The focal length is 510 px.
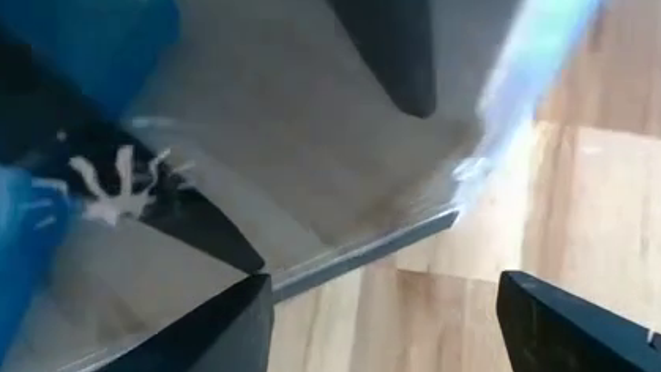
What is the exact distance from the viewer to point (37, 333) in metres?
0.135

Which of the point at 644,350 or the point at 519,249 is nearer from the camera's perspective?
the point at 644,350

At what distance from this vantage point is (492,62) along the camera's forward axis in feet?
0.514

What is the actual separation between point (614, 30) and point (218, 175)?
0.432 feet

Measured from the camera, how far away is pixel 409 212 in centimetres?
14.5

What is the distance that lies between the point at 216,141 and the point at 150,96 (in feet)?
0.078

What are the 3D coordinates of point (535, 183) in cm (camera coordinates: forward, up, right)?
(14.8, 0.1, 6.0)

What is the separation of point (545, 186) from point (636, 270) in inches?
1.38

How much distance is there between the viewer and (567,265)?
14.3 cm

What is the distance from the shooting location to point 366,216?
0.144 meters

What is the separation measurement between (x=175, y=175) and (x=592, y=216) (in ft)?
0.395

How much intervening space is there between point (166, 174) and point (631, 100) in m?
0.142

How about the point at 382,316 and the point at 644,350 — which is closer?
the point at 644,350

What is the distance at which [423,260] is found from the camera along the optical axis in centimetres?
14.2

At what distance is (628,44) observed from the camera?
160mm

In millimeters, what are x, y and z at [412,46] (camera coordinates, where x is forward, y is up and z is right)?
(157, 42, 25)

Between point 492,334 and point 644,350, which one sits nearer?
point 644,350

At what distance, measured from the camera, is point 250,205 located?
143 mm

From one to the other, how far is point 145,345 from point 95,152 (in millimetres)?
90

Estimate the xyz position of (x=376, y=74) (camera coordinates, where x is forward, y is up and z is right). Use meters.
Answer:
(0.154, 0.033, 0.014)

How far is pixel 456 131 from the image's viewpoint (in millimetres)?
151
